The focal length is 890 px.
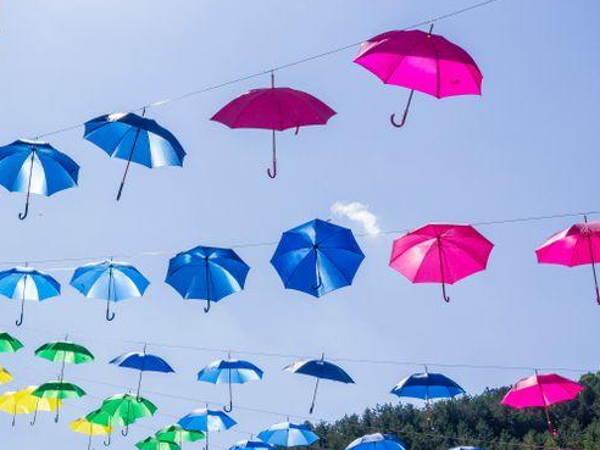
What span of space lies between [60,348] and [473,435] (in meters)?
44.5

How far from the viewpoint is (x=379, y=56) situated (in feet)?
32.5

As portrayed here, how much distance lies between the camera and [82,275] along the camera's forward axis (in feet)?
47.7

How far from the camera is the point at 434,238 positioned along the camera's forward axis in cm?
1331

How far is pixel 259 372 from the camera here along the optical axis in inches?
708

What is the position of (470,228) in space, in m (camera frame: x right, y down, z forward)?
(2.41, 0.06, 13.25)

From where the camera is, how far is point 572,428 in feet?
201

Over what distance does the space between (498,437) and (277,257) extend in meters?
48.4

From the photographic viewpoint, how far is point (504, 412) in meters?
61.3

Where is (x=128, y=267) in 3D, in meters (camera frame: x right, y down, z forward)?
(-2.88, 0.72, 14.73)

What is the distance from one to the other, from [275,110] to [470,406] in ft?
181

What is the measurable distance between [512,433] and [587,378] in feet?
30.9

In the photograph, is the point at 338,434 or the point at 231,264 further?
the point at 338,434

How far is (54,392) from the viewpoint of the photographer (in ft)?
54.7

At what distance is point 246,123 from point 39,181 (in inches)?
129

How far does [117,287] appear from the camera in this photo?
14672mm

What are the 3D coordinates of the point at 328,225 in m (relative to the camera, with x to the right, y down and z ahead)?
(0.40, 0.00, 13.35)

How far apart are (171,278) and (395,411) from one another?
49.7 meters

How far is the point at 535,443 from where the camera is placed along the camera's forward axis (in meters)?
56.8
